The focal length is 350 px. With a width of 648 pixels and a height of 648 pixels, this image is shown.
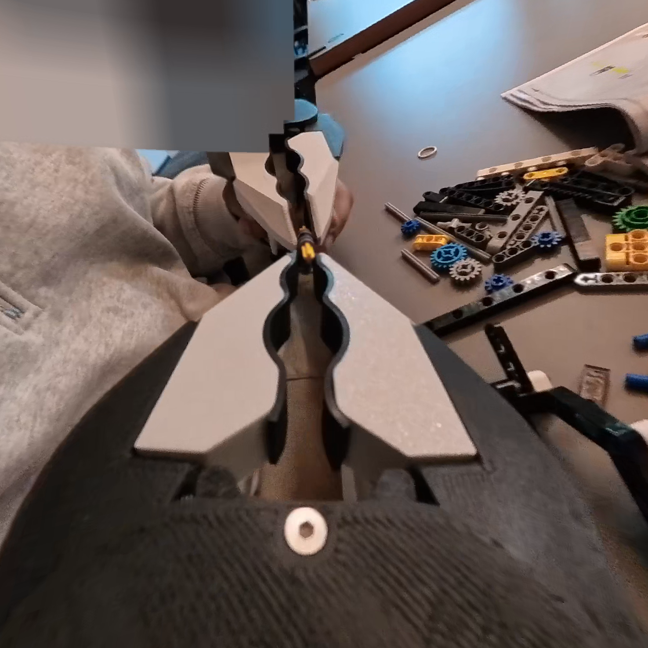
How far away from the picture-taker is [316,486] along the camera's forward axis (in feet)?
0.61

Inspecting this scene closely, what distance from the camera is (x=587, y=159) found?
221 millimetres

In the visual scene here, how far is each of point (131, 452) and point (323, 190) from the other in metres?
0.16

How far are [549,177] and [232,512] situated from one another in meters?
0.26

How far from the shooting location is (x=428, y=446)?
69 mm

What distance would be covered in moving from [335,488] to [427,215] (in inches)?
7.40

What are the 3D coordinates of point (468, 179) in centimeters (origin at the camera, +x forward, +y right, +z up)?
(26.9, 11.1, 11.4)

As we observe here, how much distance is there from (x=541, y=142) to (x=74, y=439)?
32.2 cm

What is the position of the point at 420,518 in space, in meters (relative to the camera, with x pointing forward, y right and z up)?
(0.055, 0.014, -0.028)

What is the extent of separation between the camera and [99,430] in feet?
0.22

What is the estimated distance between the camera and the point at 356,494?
16.9 centimetres

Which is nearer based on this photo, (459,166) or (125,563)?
(125,563)

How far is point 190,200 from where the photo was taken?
323 mm

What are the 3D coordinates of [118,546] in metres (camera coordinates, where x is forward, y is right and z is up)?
(0.051, -0.028, -0.030)

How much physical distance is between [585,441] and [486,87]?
0.35 metres

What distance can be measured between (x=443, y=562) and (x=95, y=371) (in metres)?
0.19

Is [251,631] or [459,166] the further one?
[459,166]

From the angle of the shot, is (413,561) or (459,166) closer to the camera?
(413,561)

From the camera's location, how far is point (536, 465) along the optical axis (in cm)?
6.7

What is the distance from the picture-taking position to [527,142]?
0.865 feet

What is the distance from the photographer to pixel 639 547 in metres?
0.12
